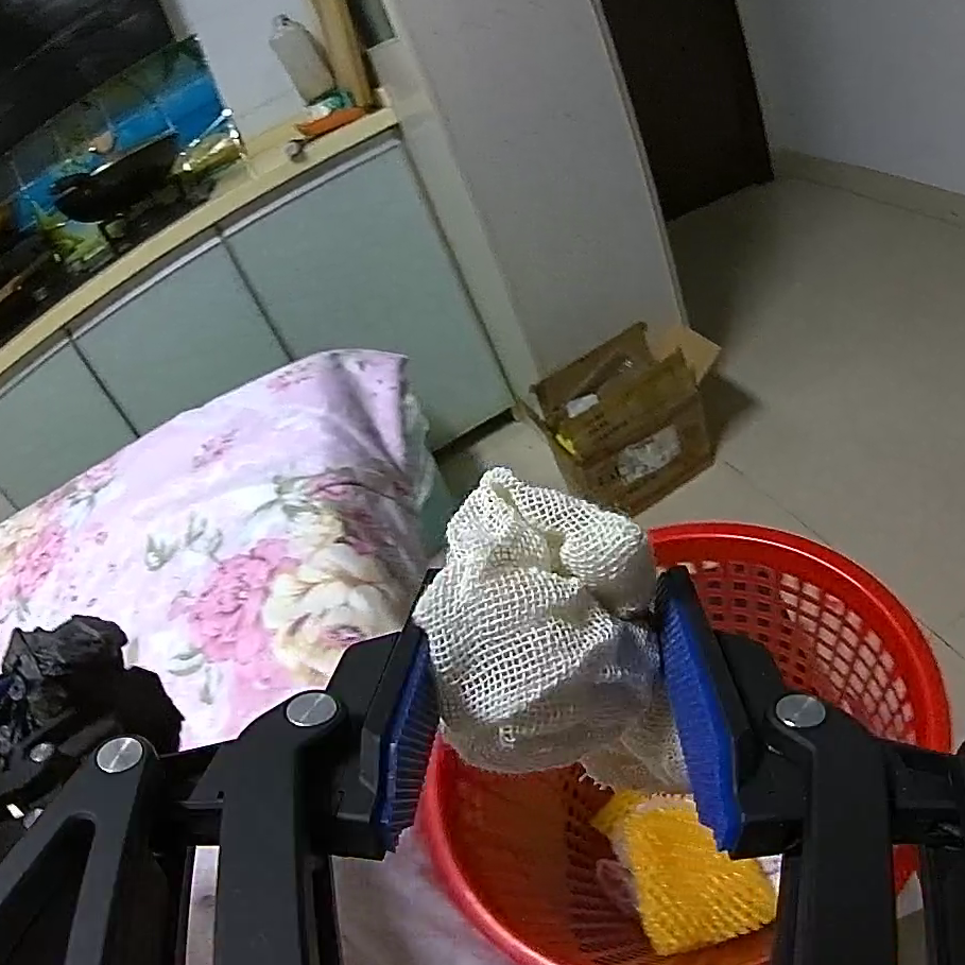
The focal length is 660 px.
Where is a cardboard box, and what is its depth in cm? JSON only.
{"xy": [624, 425], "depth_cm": 110.4}
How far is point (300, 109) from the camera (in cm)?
145.1
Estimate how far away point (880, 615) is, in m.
0.229
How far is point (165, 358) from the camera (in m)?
1.087
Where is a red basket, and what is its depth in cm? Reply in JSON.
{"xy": [518, 850], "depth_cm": 25.0}
